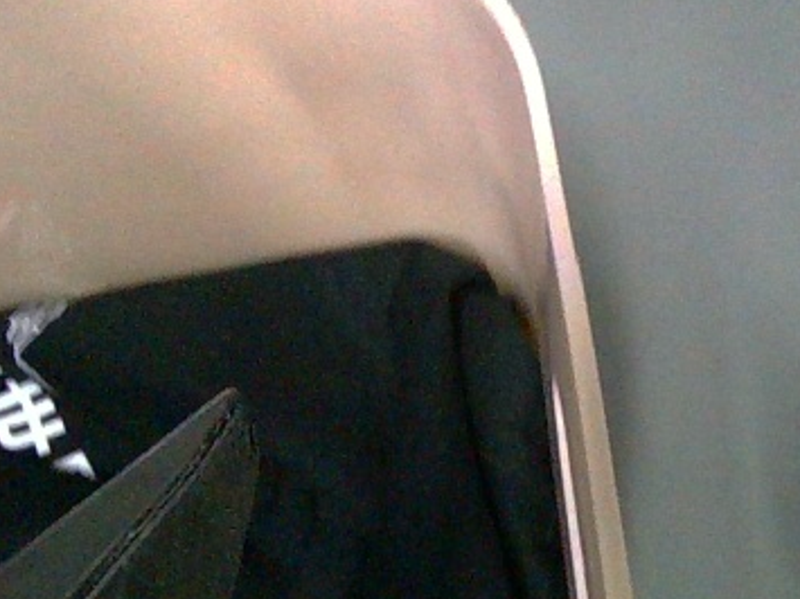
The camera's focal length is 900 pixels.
What's the along-axis gap between the gripper tips and the black garment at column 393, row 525 in centimetres? A rough figure will do.

about 10 cm

The black garment is on the left or the right of the end effector?

left

